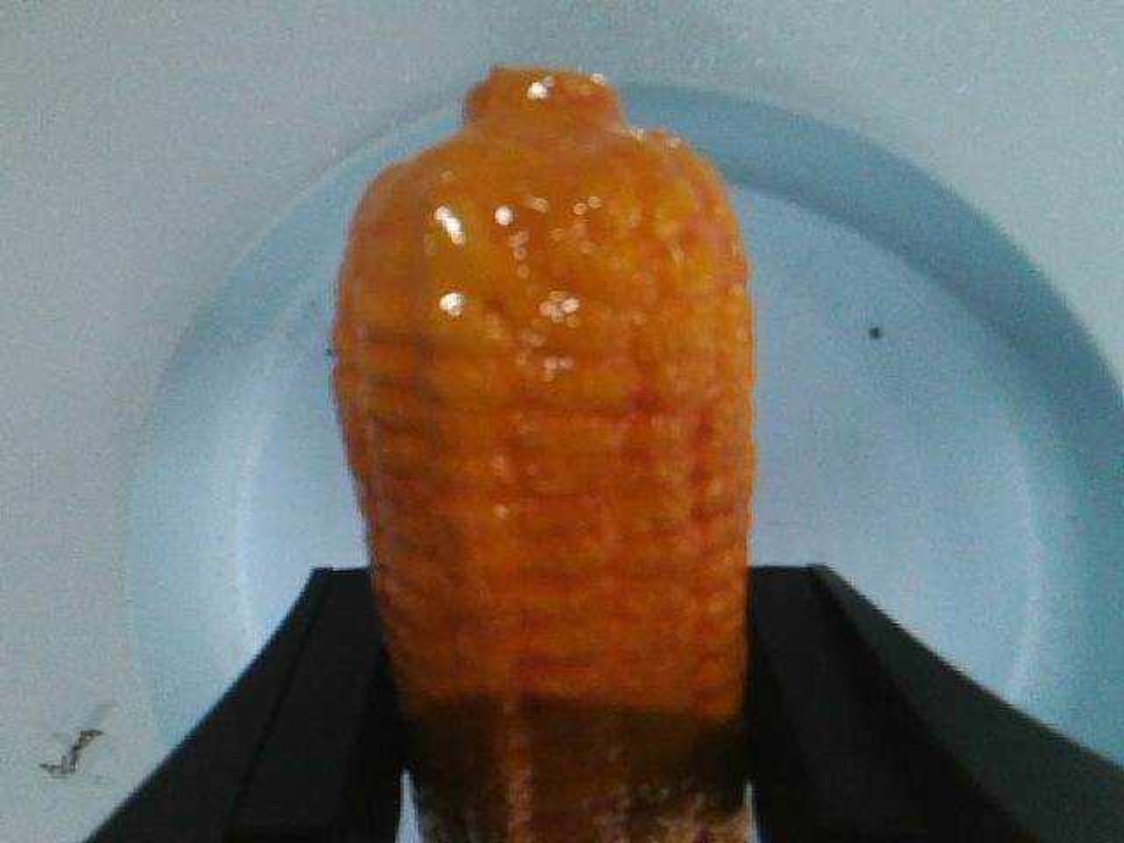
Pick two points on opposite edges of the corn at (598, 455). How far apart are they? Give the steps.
Actual size: about 4.3 cm
Endpoints: (348, 455), (752, 455)
Size in pixels = 752 - 348 = 404 px
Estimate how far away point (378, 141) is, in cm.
17.1
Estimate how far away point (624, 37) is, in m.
0.165
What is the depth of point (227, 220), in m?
0.178
